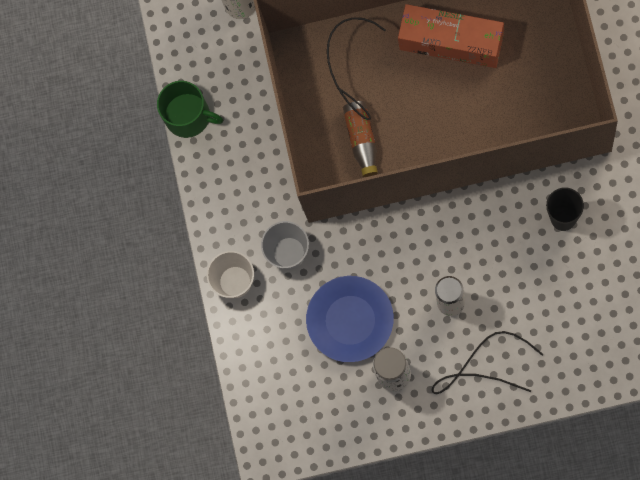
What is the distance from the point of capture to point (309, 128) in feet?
13.133

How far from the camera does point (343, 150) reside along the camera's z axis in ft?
13.081

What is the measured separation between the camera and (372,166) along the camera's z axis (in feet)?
12.921

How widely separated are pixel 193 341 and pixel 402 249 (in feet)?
2.795

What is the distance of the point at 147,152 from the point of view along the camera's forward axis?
4.738 meters

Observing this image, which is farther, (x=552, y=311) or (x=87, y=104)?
(x=87, y=104)

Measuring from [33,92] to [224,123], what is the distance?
36.09 inches

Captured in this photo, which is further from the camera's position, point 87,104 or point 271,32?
point 87,104

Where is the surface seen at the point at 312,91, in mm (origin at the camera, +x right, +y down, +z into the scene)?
(-15, -291, 4018)

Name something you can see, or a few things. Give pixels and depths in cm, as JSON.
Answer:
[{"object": "cup", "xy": [285, 245], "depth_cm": 395.6}]

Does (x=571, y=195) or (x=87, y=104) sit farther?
(x=87, y=104)

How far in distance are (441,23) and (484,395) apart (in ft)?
2.359

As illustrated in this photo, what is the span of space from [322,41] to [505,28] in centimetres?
36.0

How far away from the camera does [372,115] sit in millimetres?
3997

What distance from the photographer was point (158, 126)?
474.9 cm

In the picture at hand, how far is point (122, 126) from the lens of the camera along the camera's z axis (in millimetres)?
4757

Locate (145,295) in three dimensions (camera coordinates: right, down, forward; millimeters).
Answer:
(-398, 126, 4666)

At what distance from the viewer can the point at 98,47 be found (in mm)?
4803
